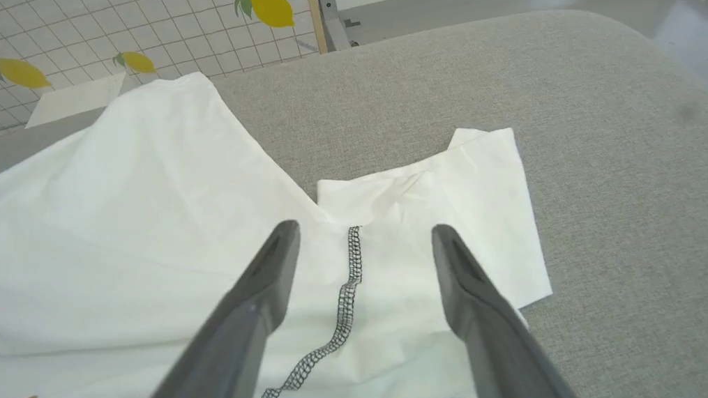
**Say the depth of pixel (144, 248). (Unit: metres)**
0.225 m

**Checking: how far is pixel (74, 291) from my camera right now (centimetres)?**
20.9 cm

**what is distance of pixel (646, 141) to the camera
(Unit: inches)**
9.9 in

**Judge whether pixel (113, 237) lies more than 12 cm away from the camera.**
yes

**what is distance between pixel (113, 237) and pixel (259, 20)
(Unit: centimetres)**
68.3 cm

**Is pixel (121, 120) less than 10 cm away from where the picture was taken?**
no

